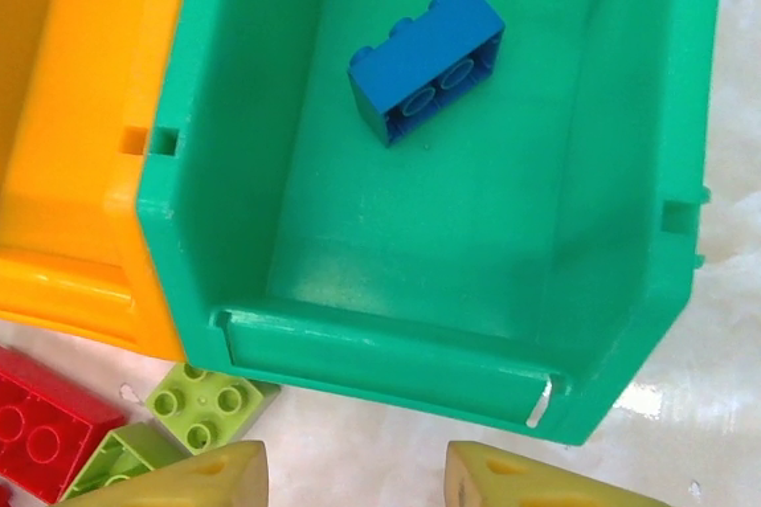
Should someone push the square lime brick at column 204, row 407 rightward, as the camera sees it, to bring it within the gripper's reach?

yes

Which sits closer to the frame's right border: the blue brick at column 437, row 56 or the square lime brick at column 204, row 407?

the blue brick

